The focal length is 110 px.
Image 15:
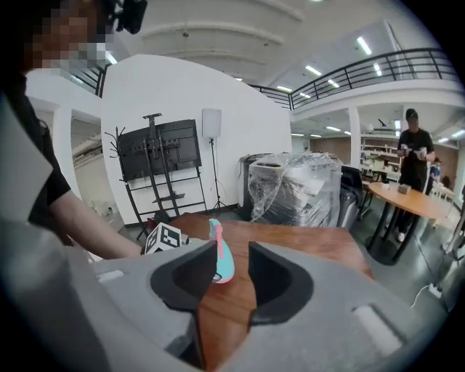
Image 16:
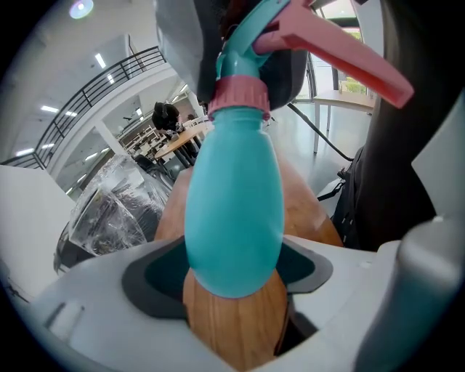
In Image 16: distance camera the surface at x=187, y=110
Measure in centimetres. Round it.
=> 411 centimeters
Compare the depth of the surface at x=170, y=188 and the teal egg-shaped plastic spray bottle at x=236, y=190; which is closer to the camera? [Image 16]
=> the teal egg-shaped plastic spray bottle at x=236, y=190
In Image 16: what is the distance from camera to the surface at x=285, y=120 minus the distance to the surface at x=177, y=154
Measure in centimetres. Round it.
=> 83 centimeters
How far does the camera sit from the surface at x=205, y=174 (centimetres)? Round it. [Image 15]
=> 160 centimeters
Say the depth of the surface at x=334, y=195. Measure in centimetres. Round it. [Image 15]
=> 62 centimeters
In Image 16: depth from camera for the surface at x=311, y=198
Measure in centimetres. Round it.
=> 27 centimeters
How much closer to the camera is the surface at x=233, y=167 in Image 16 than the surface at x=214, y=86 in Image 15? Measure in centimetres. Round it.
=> 132 centimeters
